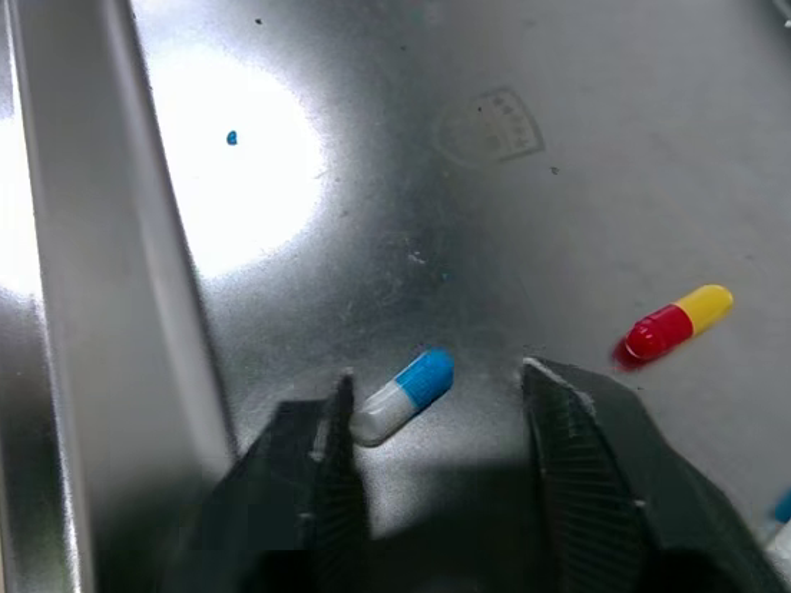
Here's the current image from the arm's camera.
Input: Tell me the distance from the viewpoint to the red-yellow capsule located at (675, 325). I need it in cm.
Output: Approximately 10.4 centimeters.
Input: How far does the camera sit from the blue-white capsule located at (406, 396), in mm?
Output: Depth: 101 millimeters.
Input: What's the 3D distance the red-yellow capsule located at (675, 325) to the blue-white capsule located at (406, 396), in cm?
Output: approx 5.2 centimeters
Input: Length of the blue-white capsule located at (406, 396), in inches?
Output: It's about 0.9 inches long.
